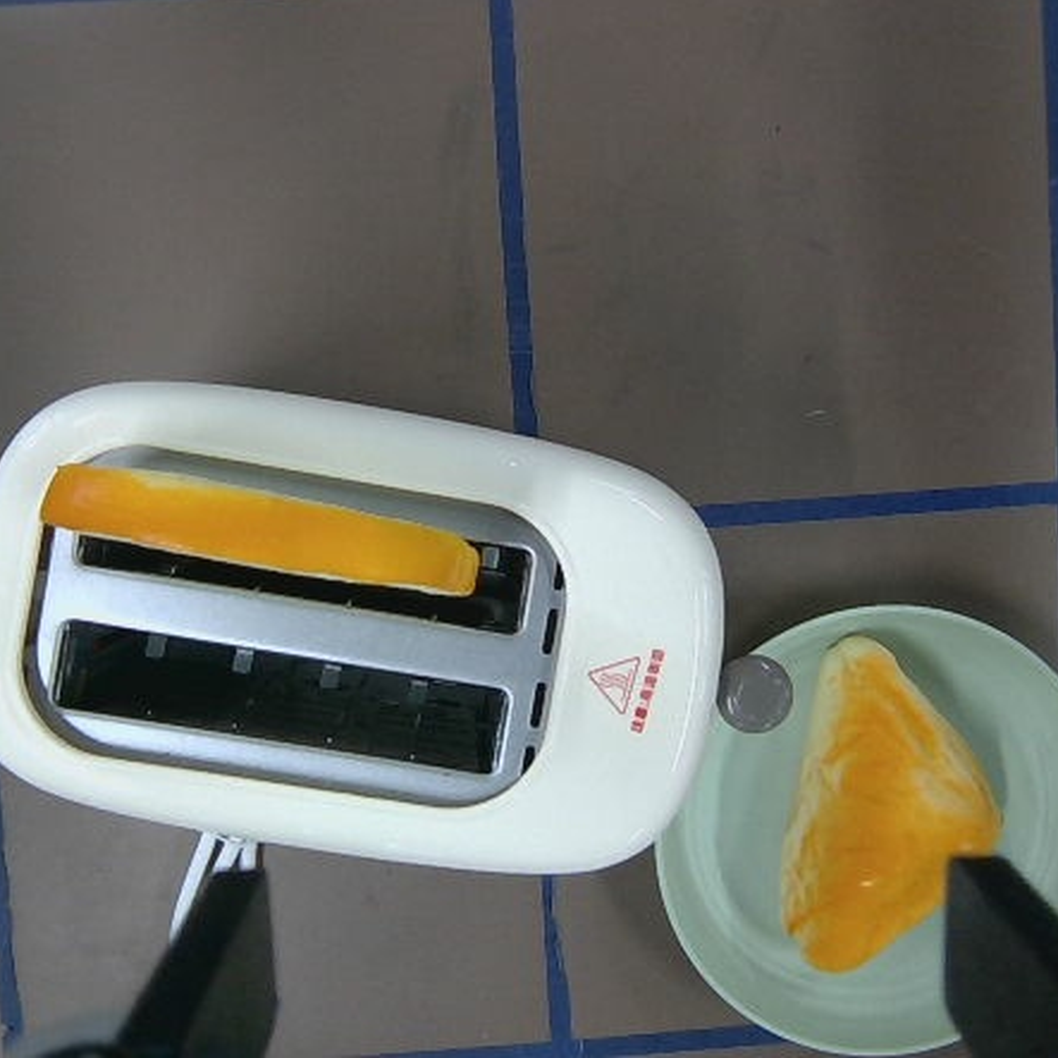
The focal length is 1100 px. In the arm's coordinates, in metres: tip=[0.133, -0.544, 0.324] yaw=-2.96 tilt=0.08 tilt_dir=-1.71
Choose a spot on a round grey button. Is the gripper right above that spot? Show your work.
Round grey button: pixel (753, 693)
Spot straight below the gripper: (548, 675)
Offset right in the picture ≈ 0.065 m
Offset up in the picture ≈ -0.012 m
Picture right, in the arm's axes = (cos(yaw), sin(yaw)) = (cos(-2.96), sin(-2.96)) = (-0.984, -0.181)
Picture up, in the arm's axes = (-sin(yaw), cos(yaw)) = (0.181, -0.984)
Move = offset right · picture right + offset up · picture up = 0.065 · (-0.984, -0.181) + (-0.012) · (0.181, -0.984) = (-0.066, 0.000) m
New position = tip + move = (0.133, -0.544) + (-0.066, 0.000) = (0.067, -0.544) m
Distance to move = √((-0.066)² + 0.000²) = 0.066 m
Lined up (within 0.02 m)? 0.066 ≥ 0.02, so no
